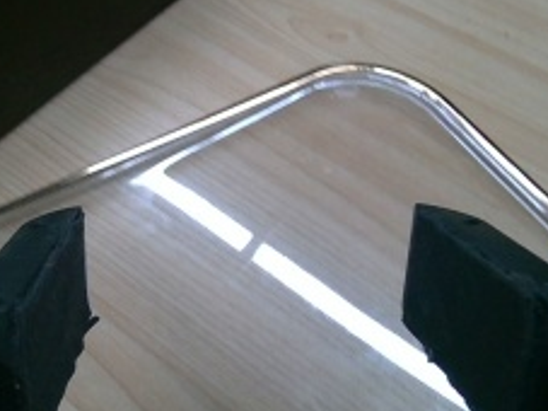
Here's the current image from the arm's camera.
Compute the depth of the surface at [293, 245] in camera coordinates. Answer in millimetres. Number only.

182

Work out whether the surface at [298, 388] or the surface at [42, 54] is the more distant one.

surface at [42, 54]

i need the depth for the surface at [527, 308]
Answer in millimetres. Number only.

73

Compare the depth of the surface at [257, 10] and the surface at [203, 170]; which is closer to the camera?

surface at [203, 170]

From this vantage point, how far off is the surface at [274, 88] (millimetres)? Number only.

220

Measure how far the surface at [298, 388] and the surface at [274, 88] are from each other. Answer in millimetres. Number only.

120

